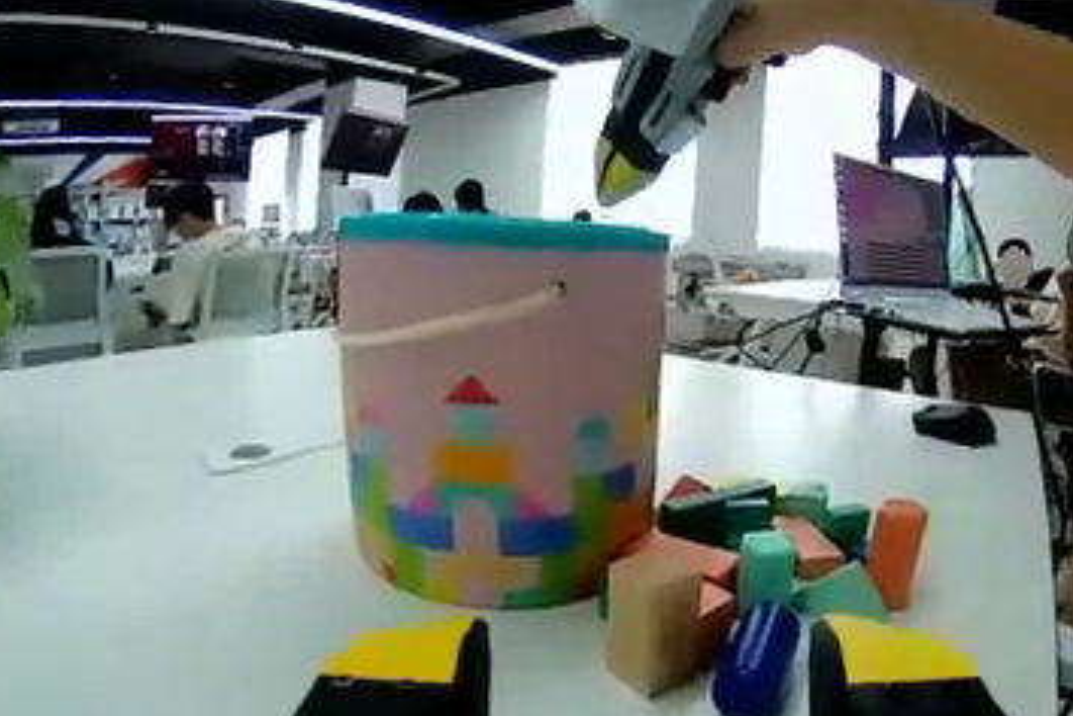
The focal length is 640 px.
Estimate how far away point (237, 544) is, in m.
0.338
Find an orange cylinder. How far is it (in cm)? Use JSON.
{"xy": [904, 520], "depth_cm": 31.9}
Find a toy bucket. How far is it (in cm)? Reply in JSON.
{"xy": [501, 338], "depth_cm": 29.1}
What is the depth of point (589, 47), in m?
5.391
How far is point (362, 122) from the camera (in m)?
3.143
